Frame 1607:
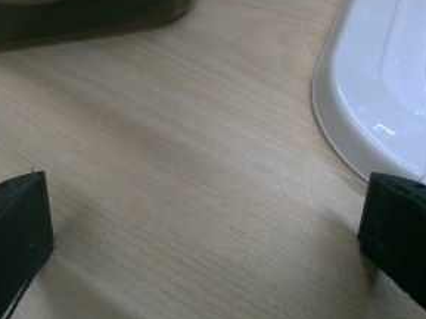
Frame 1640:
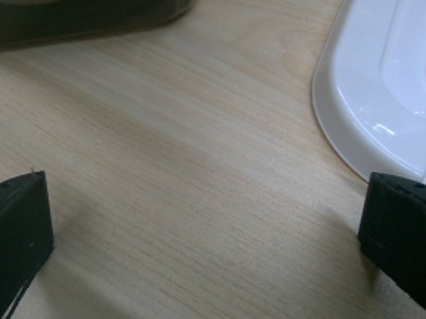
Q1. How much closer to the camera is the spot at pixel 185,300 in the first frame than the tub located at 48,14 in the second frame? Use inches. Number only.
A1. 1.0

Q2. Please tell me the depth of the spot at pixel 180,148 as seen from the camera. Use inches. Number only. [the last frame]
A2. 4.3

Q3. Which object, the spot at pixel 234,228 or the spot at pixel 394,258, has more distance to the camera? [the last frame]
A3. spot at pixel 234,228

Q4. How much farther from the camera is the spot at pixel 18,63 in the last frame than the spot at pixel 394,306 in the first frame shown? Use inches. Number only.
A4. 1.1

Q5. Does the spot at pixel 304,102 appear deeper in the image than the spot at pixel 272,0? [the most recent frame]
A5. no

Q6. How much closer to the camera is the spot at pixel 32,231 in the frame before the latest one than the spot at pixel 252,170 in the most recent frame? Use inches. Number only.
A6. 1.6

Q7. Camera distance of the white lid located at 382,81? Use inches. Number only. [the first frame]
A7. 4.7

